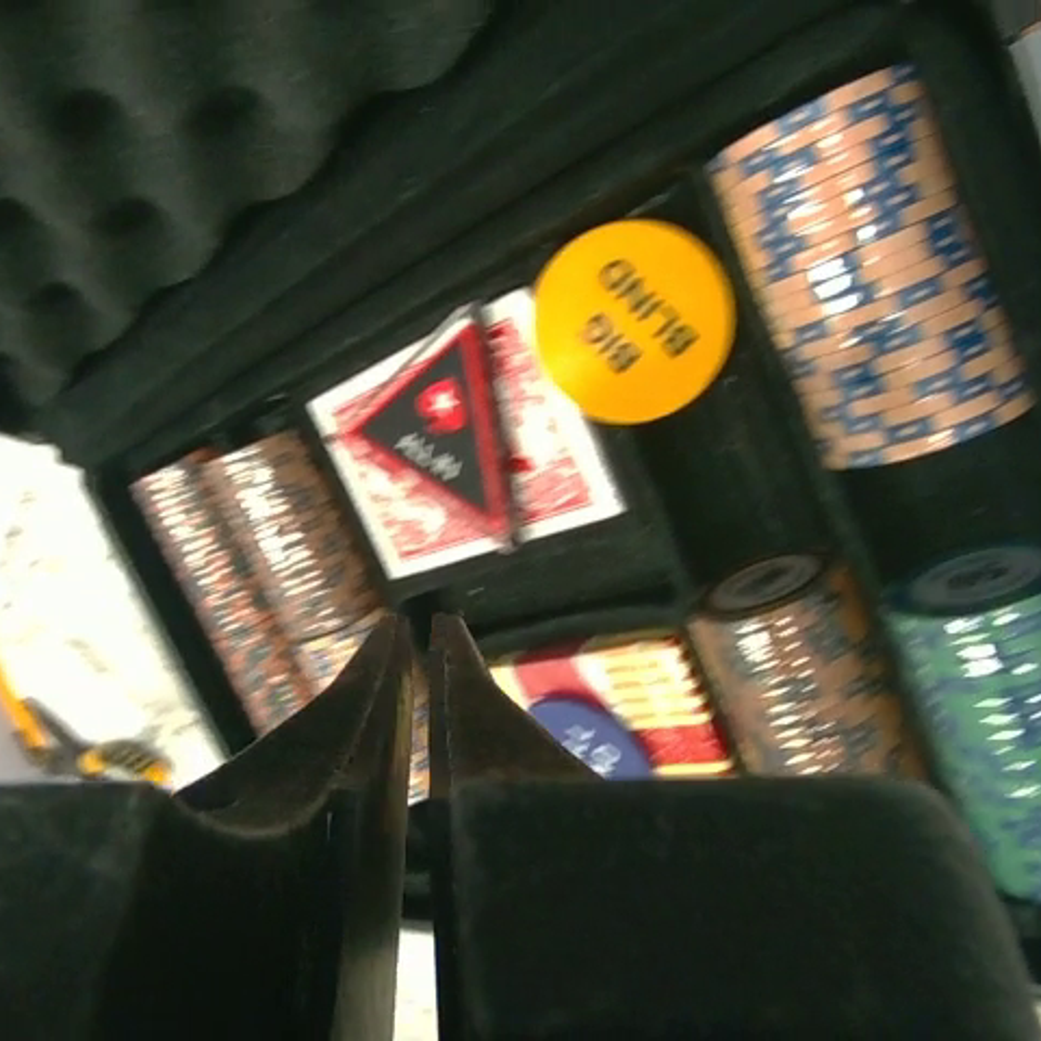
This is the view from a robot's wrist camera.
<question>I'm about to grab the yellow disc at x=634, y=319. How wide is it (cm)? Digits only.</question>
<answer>4.7</answer>
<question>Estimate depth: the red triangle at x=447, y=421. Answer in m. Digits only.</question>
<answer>0.239</answer>
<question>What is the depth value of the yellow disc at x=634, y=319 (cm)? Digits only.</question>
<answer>20.7</answer>
